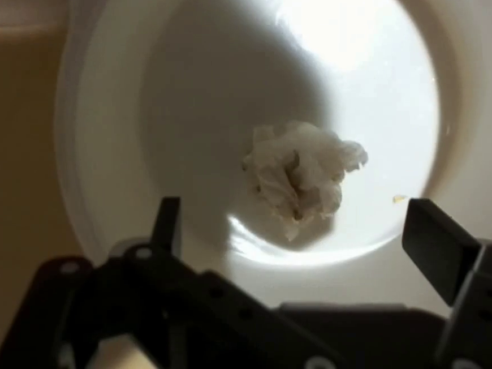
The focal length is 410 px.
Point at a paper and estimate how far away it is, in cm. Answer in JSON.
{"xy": [307, 168], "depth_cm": 19.7}
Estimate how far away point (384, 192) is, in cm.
24.4
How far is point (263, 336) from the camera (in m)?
0.077
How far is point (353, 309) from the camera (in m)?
0.096
